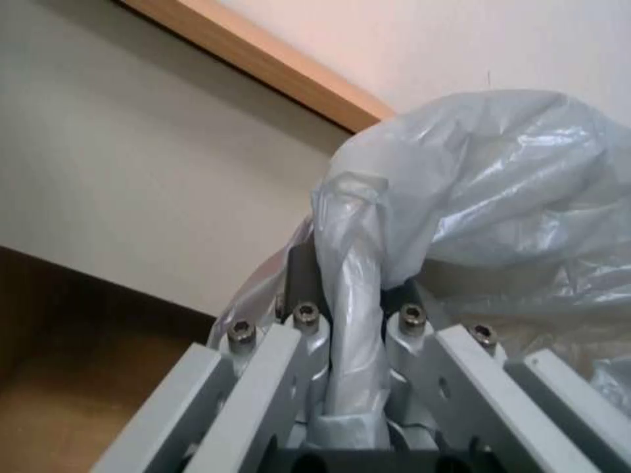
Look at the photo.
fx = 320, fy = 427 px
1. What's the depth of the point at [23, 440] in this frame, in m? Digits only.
0.364
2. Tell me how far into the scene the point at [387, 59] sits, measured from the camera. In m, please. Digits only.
0.486
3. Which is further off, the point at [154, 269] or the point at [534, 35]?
point at [534, 35]
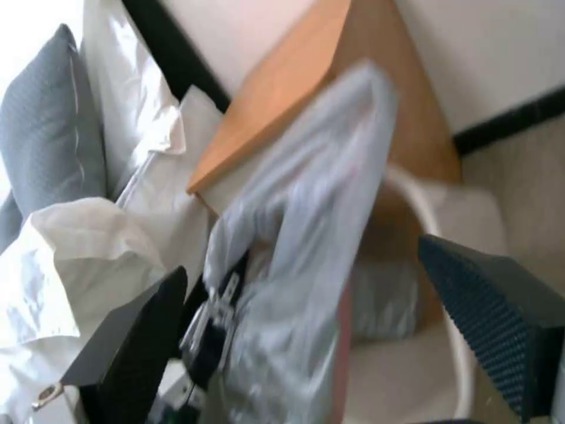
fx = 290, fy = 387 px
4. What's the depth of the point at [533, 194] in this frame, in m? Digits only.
0.522
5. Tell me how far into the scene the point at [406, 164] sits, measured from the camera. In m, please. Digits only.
0.450
